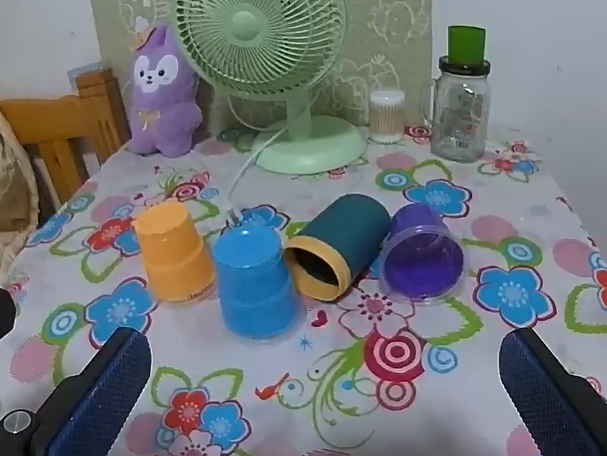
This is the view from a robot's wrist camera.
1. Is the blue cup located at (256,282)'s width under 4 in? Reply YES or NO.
YES.
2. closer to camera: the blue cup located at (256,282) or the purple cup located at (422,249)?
The blue cup.
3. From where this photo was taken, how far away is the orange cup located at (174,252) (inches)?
13.5 in.
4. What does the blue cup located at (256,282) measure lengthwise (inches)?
3.8 in.
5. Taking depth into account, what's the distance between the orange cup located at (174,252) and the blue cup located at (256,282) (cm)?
9.2 cm.
